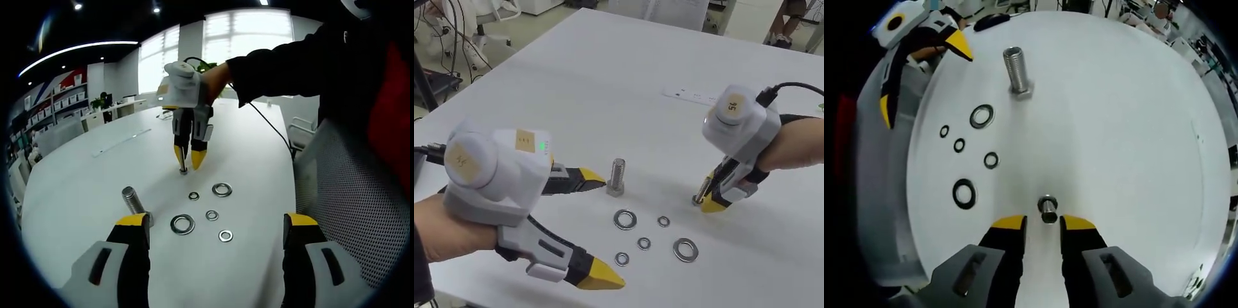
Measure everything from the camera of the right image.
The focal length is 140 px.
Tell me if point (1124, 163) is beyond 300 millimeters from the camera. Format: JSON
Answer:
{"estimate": false}
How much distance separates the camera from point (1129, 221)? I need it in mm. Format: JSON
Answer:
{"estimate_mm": 119}
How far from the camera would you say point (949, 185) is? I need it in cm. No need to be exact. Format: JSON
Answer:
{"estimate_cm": 14}
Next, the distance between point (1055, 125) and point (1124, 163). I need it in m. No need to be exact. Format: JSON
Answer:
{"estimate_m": 0.09}
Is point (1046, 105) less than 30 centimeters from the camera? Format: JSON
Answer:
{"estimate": true}
